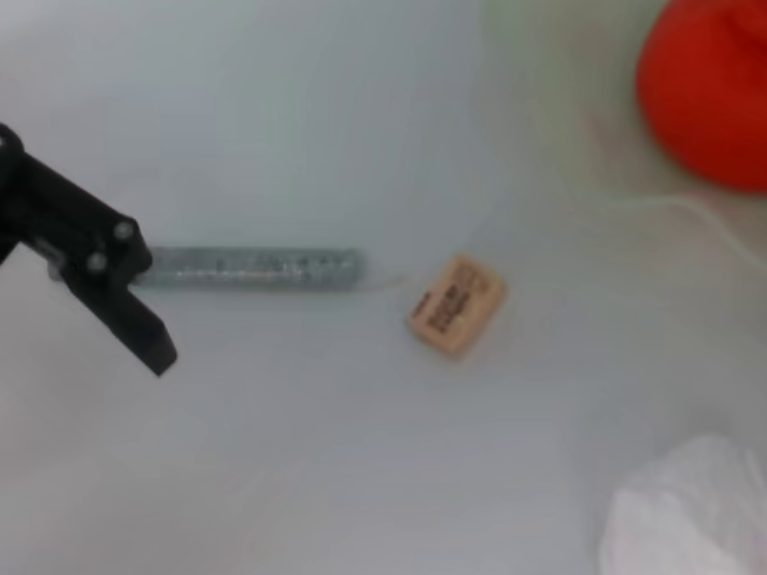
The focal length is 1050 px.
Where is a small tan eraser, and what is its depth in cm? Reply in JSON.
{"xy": [458, 306], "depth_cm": 36.8}
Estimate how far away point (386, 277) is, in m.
0.388
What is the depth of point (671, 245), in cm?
38.6
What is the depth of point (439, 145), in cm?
41.4
